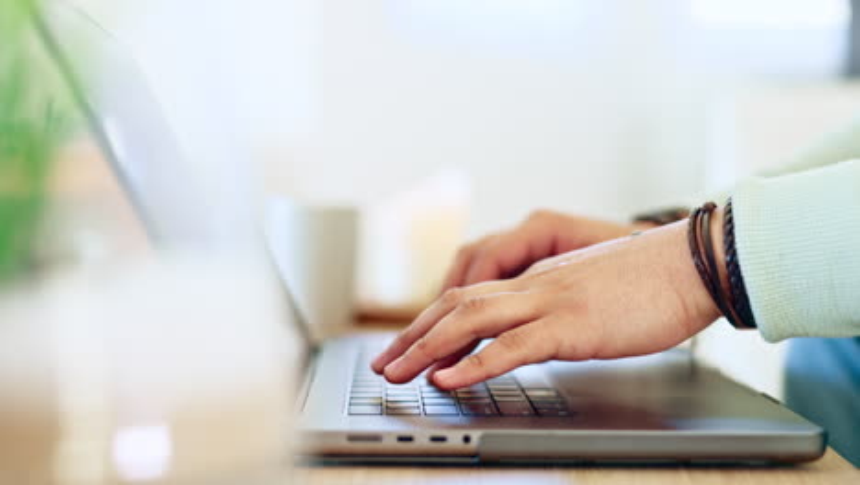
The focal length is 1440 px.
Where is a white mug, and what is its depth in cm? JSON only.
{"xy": [316, 259], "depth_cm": 111.3}
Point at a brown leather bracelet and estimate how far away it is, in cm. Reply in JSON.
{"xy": [735, 272], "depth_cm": 61.5}
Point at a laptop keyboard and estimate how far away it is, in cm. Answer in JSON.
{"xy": [449, 401], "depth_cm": 64.0}
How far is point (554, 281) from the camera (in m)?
0.66
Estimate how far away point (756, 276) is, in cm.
61.0
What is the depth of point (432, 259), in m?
1.28
